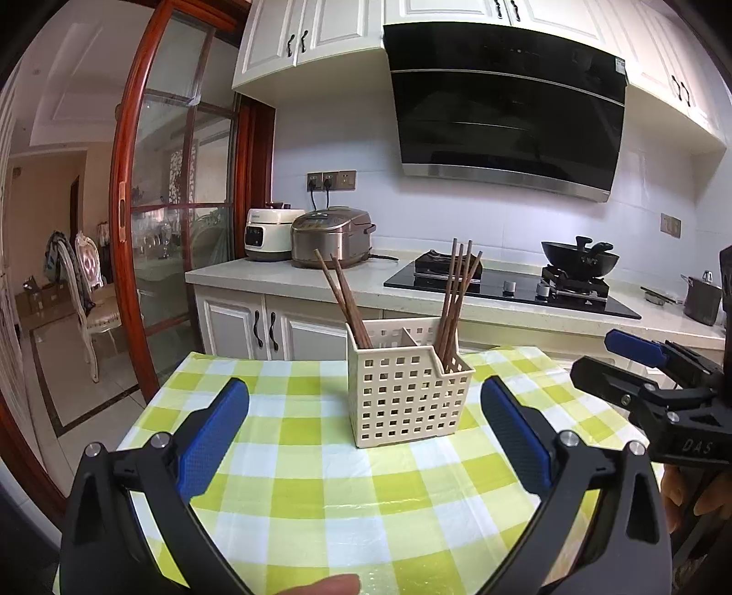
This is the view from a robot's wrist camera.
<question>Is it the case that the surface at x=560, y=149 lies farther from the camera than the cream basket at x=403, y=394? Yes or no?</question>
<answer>yes</answer>
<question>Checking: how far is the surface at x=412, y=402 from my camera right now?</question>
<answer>31.2 cm</answer>
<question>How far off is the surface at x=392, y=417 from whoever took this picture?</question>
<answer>31.4 cm</answer>
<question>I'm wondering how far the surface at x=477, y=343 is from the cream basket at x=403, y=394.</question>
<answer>42.1 cm</answer>
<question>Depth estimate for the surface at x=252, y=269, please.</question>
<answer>96.6 cm</answer>
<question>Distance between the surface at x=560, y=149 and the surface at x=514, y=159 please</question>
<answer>19.8 cm</answer>
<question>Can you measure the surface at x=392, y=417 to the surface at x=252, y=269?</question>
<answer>82.6 cm</answer>
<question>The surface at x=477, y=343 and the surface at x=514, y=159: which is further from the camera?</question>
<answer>the surface at x=514, y=159</answer>
